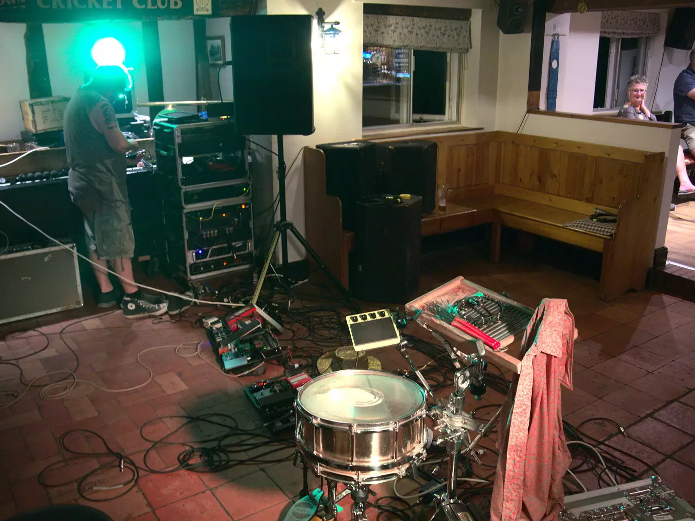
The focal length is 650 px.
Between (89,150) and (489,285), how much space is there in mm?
3310

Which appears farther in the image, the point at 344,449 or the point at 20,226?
the point at 20,226

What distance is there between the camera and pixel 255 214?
5.84 m

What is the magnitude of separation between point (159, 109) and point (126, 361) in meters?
2.99

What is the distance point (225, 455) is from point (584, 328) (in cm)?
276

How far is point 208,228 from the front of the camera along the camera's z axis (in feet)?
17.3

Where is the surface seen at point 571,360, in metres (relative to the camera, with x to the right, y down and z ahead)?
(0.87, 0.39, 2.51)

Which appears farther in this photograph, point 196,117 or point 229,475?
point 196,117

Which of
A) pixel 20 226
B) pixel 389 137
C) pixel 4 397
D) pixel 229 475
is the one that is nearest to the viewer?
pixel 229 475

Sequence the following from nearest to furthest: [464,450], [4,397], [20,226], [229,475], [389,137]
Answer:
1. [464,450]
2. [229,475]
3. [4,397]
4. [20,226]
5. [389,137]

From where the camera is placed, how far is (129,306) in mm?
4900

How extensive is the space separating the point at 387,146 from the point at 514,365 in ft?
11.0

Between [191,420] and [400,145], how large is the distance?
2934mm

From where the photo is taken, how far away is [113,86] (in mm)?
4506

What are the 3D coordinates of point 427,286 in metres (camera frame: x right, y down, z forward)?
(0.68, 0.22, 5.48)

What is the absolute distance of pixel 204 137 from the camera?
5107 millimetres

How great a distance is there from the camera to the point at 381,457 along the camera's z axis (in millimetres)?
2244

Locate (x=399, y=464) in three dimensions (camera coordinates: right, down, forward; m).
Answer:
(0.18, 0.72, 2.27)

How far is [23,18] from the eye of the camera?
409cm

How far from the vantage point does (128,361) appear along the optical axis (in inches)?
167

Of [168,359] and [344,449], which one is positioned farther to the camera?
[168,359]

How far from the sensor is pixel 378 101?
6.35 m

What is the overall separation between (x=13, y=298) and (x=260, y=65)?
8.09ft
